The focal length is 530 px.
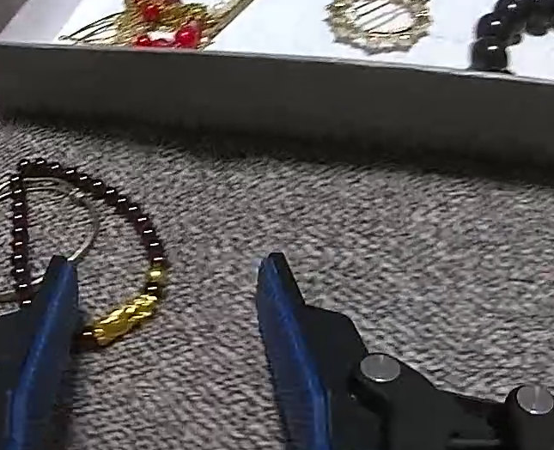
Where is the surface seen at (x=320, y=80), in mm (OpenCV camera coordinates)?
(12, -36, 131)

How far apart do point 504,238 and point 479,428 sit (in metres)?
0.068

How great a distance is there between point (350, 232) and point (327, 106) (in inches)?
1.33

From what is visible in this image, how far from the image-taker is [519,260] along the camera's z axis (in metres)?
0.128

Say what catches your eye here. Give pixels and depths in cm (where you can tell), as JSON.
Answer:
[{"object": "wire ring", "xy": [33, 240]}, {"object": "grey tray", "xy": [385, 103], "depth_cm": 13.4}, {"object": "dark bead bracelet", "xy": [76, 240]}]

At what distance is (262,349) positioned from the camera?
123mm

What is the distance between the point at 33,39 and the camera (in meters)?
0.188

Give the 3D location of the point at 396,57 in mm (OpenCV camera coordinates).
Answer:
(43, -57, 176)

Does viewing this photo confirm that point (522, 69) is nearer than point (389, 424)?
No

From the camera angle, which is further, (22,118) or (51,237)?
(22,118)

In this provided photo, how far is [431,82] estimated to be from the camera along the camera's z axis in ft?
0.407

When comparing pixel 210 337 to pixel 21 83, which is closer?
pixel 210 337

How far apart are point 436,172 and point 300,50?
0.070 m

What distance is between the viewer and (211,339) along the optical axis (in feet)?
0.411

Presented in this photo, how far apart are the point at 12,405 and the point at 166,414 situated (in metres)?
0.047

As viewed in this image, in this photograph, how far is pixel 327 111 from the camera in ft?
0.463

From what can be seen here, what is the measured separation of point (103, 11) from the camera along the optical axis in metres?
0.209

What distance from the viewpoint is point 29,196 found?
157 mm
